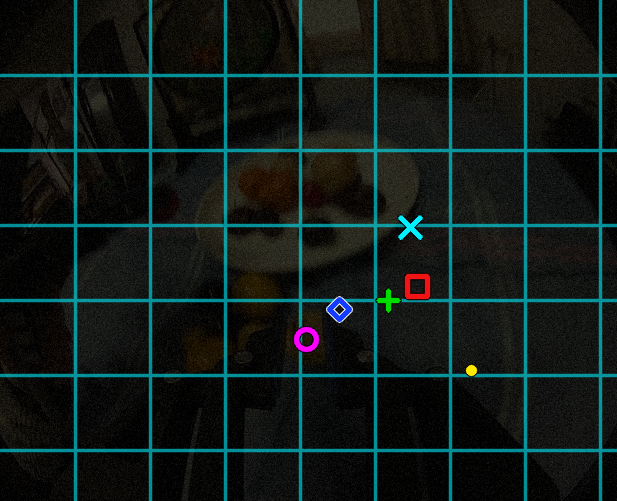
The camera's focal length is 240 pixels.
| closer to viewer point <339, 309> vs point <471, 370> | point <471, 370> |
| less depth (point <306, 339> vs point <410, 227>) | point <306, 339> |
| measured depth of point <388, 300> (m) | 0.163 |
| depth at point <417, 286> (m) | 0.163 |
